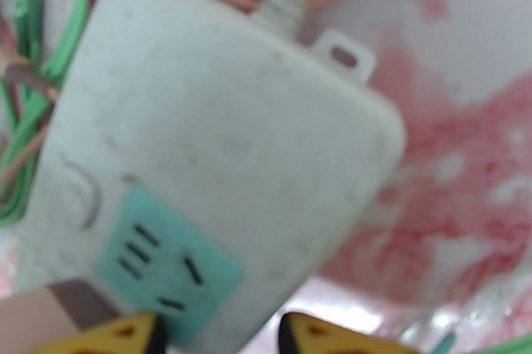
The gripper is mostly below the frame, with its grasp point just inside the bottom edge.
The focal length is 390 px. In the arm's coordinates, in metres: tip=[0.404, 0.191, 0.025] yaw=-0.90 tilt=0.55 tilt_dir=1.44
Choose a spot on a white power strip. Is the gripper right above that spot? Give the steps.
White power strip: pixel (214, 156)
Where the gripper would land: (231, 335)
Gap right in the image: about -0.001 m
Gap up in the image: about 0.048 m
Image right, in the arm's axes = (cos(yaw), sin(yaw)) = (cos(-0.90), sin(-0.90)) = (0.622, -0.783)
Image up, in the arm's axes = (-sin(yaw), cos(yaw)) = (0.783, 0.622)
Move = gap right * image right + gap up * image up = -0.001 * (0.622, -0.783) + 0.048 * (0.783, 0.622) = (0.037, 0.031) m
Goal = tip + move = (0.404, 0.191) + (0.037, 0.031) = (0.441, 0.222) m
Length of the move = sqrt(0.037^2 + 0.031^2) = 0.048 m
Lined up (within 0.02 m)? 0.048 >= 0.02, so no
